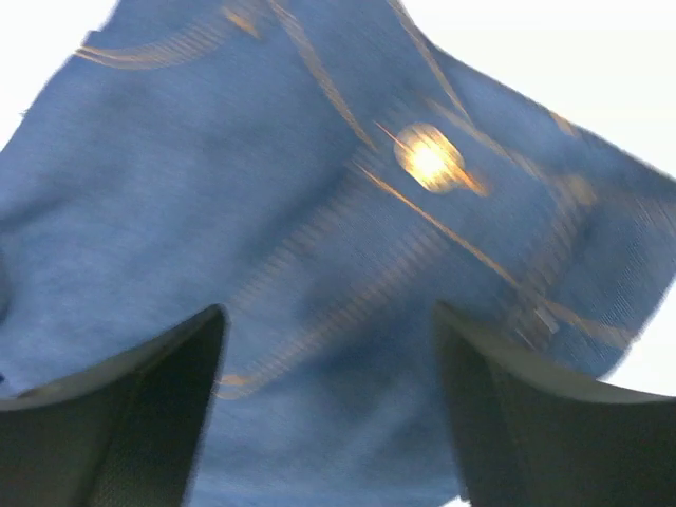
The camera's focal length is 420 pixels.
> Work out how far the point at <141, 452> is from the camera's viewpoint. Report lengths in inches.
3.4 in
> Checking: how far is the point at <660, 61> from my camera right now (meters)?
0.147 m
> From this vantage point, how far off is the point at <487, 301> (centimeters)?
18.8 cm
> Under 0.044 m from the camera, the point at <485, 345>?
No
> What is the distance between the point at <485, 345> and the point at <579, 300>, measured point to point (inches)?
4.2 in
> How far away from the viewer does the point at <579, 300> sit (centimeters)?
17.9 cm
